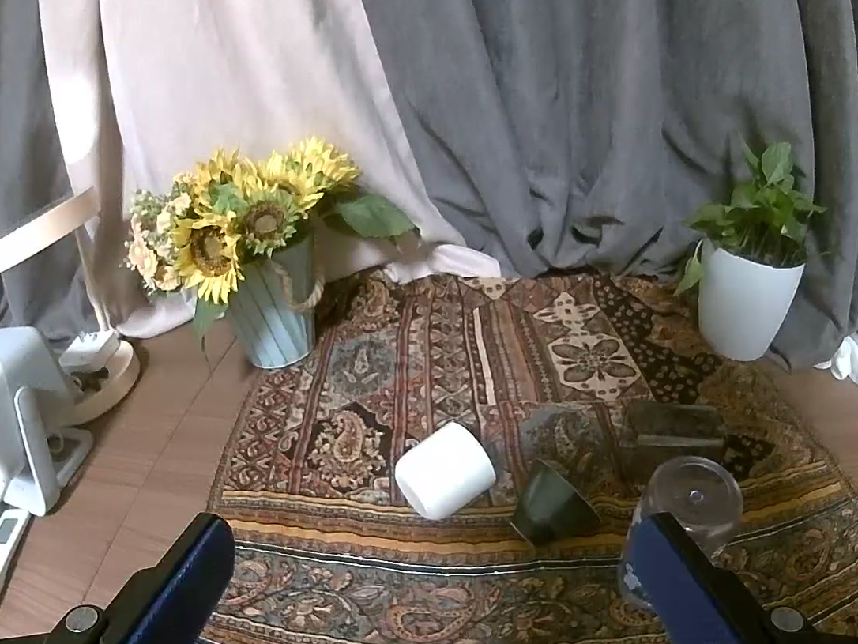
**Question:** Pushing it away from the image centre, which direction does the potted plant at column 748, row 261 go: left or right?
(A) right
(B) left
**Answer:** A

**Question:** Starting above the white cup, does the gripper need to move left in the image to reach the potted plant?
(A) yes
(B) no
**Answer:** B

